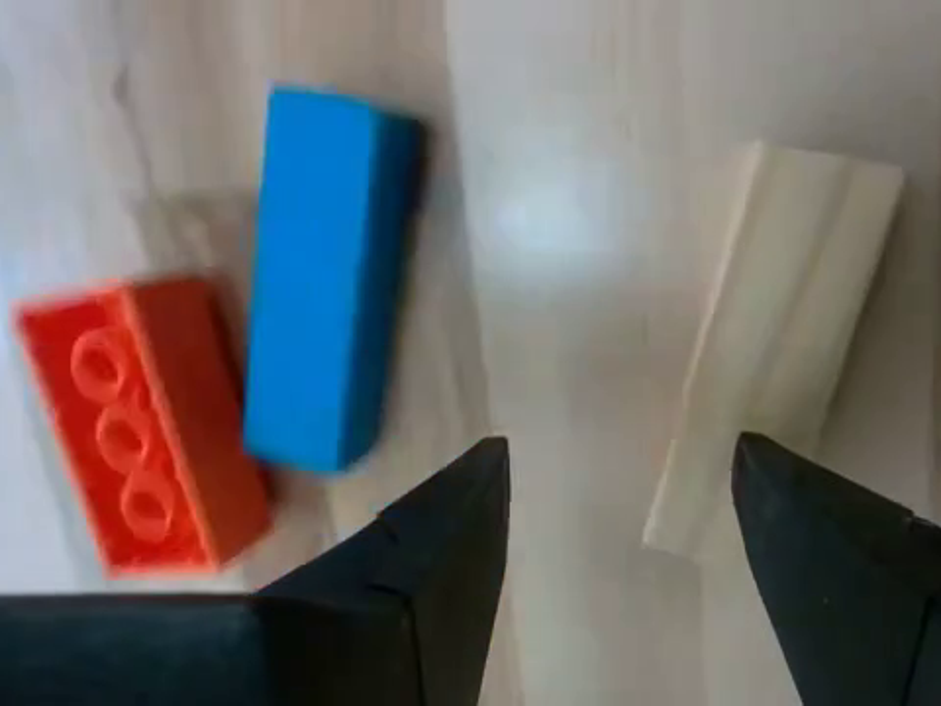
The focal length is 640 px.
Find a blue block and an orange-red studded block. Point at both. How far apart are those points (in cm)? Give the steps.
Blue block: pixel (342, 146), depth ≈ 11.9 cm
Orange-red studded block: pixel (122, 342), depth ≈ 13.2 cm
Difference across the image ≈ 6.2 cm
Depth difference = 13.2 − 11.9 = 1.3 cm
Distance = √(difference across the image² + depth difference²) = √(6.2² + 1.3²) = 6.3 cm
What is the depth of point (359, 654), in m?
0.048
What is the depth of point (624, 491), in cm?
13.9
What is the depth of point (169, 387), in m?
0.133
